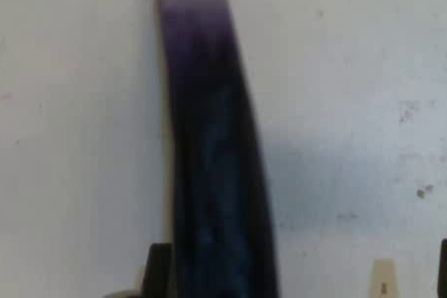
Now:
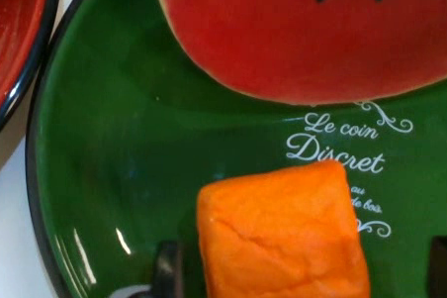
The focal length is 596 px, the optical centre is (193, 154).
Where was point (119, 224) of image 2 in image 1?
out of view
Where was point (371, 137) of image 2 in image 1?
out of view
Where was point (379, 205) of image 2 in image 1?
out of view
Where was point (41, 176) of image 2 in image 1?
out of view
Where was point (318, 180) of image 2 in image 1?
out of view
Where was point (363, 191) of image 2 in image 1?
out of view
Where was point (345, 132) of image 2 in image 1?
out of view
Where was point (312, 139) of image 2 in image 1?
out of view
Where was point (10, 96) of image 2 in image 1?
out of view
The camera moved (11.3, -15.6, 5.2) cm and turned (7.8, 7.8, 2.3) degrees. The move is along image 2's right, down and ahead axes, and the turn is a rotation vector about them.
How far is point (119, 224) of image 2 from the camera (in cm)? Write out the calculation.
In image 1: out of view, so can't triangulate
Depth by eye ≈ 23.3 cm
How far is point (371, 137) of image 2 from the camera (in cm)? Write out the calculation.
In image 1: out of view, so can't triangulate
Depth by eye ≈ 24.4 cm
